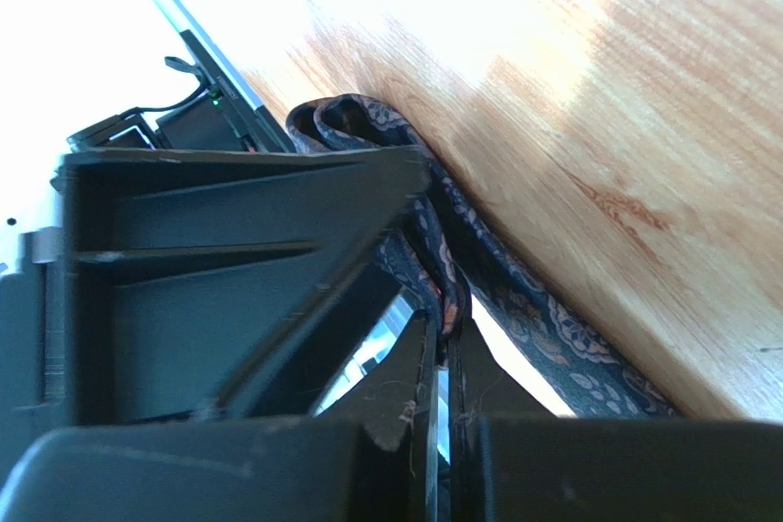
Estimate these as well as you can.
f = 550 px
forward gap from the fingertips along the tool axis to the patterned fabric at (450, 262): 1.0 centimeters
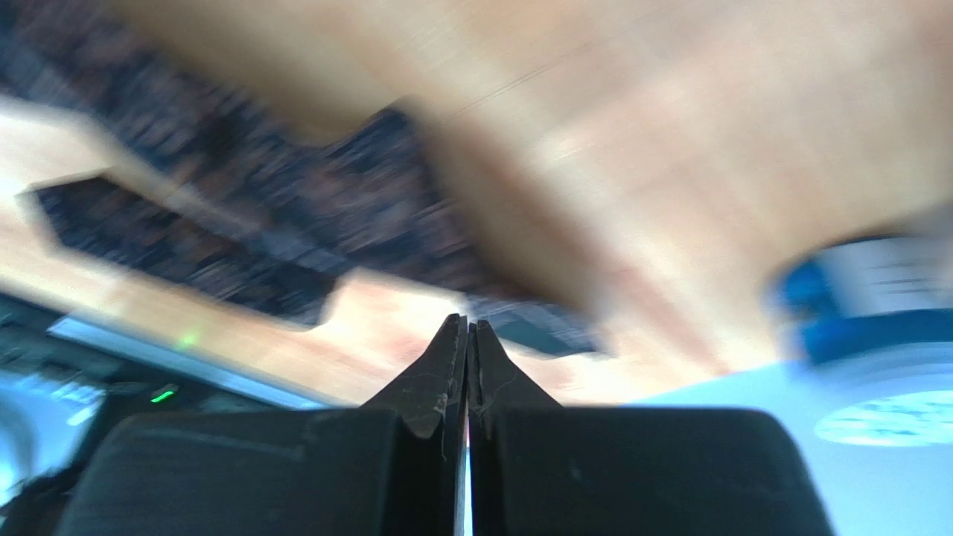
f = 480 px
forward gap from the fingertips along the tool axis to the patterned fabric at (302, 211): 5.1 centimeters
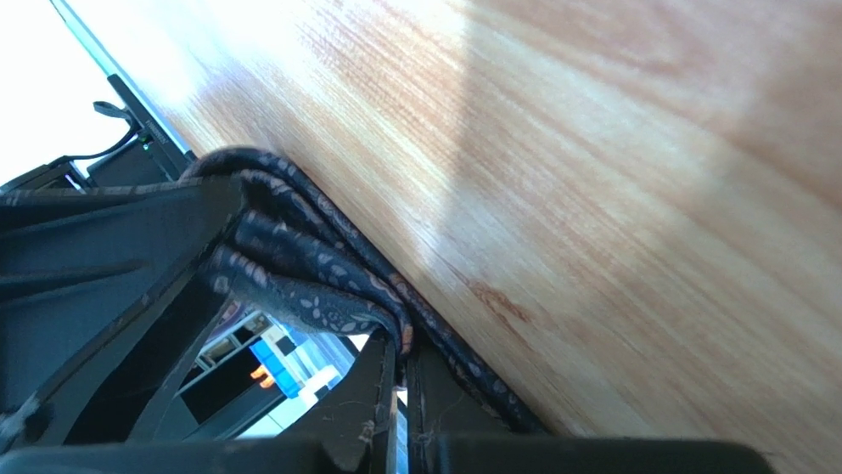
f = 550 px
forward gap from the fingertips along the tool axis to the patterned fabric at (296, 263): 2.0 centimeters
